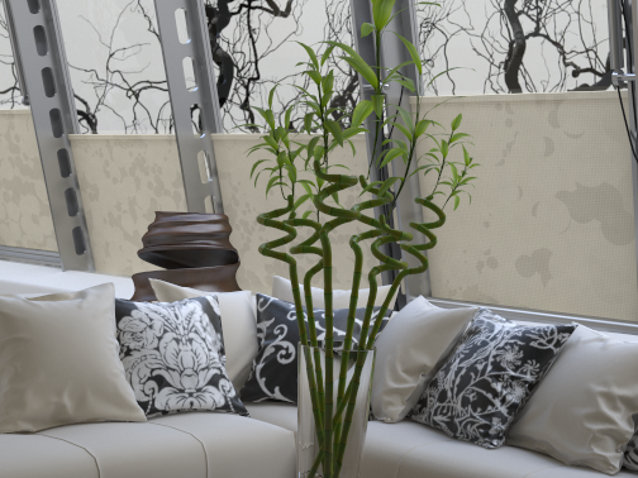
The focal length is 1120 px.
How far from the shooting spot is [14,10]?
785 centimetres

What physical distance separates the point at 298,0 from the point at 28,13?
2.42 meters

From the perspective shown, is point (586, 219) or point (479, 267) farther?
point (479, 267)

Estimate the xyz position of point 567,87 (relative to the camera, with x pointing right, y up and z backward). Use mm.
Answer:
(1194, 725, -5497)

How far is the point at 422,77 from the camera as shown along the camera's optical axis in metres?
6.05

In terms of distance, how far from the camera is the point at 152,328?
4.22m

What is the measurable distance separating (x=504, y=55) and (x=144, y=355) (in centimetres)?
258

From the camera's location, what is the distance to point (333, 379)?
2775 mm

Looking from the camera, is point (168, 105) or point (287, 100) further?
point (168, 105)

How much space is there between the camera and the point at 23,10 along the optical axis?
790 cm

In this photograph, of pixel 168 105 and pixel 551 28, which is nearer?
pixel 551 28

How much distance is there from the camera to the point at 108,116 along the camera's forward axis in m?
7.94

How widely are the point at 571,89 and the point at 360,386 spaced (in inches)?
122

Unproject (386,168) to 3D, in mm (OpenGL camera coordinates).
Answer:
(365, 378, -6130)

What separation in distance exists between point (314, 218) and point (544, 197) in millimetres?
1596

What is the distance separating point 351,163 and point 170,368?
2.58 m

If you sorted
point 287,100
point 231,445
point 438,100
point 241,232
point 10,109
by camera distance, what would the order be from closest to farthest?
point 231,445
point 438,100
point 287,100
point 241,232
point 10,109

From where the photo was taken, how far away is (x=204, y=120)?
718cm

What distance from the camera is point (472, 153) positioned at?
231 inches

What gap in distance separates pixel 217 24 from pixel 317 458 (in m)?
4.62

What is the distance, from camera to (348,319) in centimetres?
293

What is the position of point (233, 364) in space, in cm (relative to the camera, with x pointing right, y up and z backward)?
(-35, -52, -457)

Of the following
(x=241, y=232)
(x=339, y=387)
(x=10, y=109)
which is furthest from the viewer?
(x=10, y=109)
